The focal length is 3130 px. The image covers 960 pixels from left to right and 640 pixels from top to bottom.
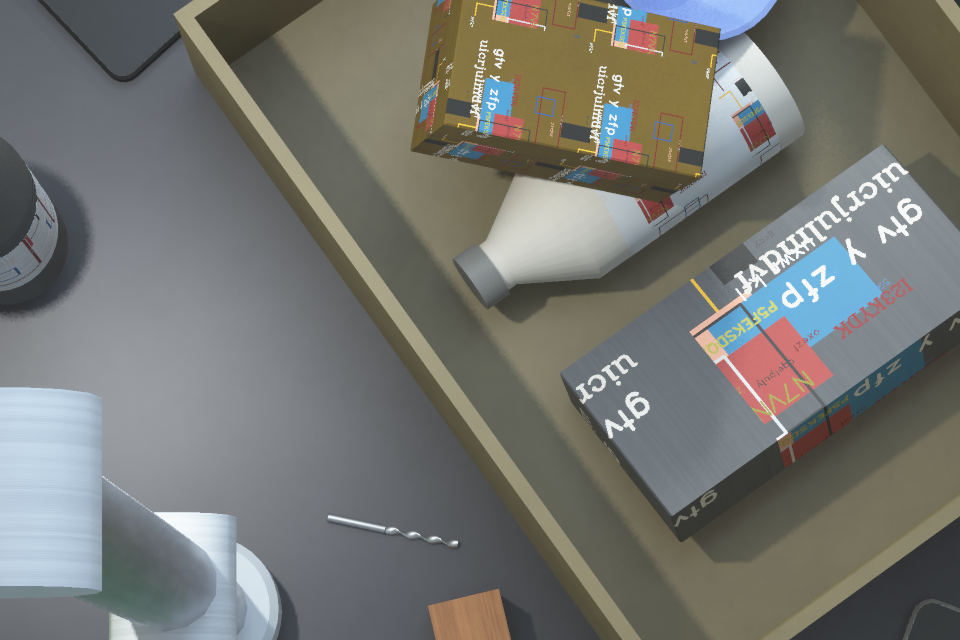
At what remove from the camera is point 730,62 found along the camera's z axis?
150.4 centimetres

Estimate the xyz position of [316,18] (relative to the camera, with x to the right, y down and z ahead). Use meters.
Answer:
(-0.082, -0.152, 1.575)

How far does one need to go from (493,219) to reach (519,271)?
0.189 feet

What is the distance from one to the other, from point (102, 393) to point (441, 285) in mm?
176

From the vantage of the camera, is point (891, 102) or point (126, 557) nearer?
point (126, 557)

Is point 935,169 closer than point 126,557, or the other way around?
point 126,557

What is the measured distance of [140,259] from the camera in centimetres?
155.8

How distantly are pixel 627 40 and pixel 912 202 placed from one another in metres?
0.177

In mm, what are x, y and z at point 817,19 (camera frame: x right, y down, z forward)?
(170, -151, 1575)

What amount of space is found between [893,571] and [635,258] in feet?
0.656

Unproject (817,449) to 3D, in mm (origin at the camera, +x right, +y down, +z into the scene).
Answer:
(166, 64, 1542)

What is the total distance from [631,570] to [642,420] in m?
0.084

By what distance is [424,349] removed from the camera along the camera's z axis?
4.694ft

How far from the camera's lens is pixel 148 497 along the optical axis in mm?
1540

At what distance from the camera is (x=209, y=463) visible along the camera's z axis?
5.062ft

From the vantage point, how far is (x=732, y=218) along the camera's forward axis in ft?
5.117

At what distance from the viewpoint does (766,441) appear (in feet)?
4.850

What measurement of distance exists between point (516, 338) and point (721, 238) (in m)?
0.114

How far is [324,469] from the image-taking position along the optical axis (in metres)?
1.543

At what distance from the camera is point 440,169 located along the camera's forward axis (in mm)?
1563
